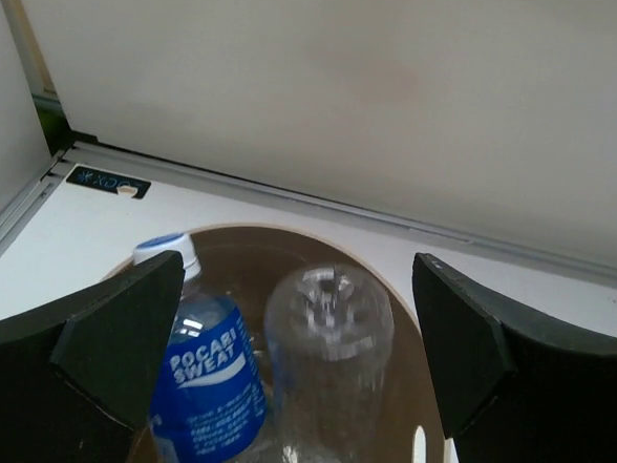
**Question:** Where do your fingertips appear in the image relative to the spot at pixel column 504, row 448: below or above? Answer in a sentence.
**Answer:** In the image, the fingertips are above the spot at pixel column 504, row 448.

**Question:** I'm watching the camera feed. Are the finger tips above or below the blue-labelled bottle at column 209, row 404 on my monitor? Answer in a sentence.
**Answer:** In the shot, the finger tips are above the blue-labelled bottle at column 209, row 404.

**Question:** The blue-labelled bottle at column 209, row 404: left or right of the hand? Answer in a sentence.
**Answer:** Compared with the jaws, the blue-labelled bottle at column 209, row 404 is off to the left.

